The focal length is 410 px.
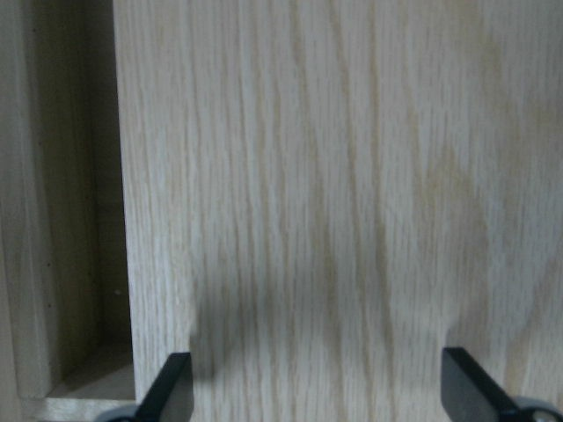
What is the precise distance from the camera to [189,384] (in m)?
0.143

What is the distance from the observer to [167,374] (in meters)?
0.129

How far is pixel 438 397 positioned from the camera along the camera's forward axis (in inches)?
6.28

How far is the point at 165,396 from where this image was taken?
11.7cm

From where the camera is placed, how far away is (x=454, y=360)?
134 mm

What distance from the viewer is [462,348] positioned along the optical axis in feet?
0.467

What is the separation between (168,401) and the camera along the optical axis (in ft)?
0.385
